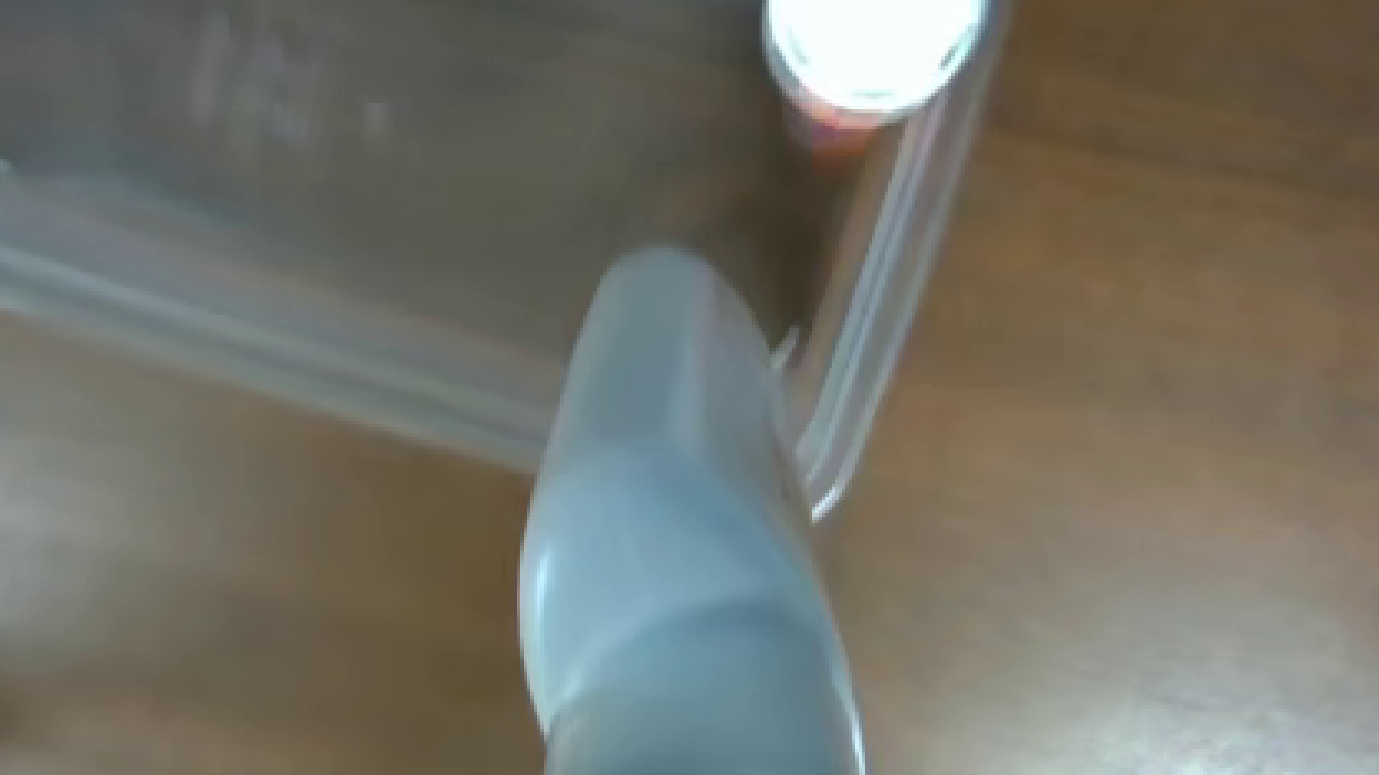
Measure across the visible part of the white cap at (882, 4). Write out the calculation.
Real size: about 3.7 cm
Edges: (767, 4), (986, 4)
Apparent size = 986 - 767 = 219 px
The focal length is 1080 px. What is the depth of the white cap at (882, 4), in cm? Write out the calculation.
Depth = focal length * real size / apparent size = 1080 * 3.7 / 219 = 18.2 cm
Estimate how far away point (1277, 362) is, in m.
0.31
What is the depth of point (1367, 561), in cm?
32.0
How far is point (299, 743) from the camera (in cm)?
38.5
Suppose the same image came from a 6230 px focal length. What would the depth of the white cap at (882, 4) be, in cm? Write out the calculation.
Depth = focal length * real size / apparent size = 6230 * 3.7 / 219 = 105.3 cm
